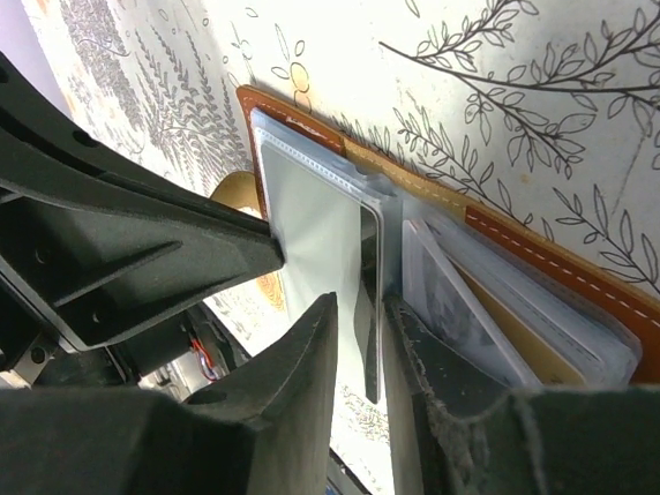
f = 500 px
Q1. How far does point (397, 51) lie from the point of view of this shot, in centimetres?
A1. approximately 11.0 cm

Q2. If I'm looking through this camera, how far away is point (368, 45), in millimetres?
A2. approximately 116 mm

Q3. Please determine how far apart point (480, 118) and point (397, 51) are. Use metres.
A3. approximately 0.026 m

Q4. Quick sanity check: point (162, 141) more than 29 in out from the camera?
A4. no

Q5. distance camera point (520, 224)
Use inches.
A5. approximately 4.0 in

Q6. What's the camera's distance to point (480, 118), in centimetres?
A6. approximately 9.8 cm

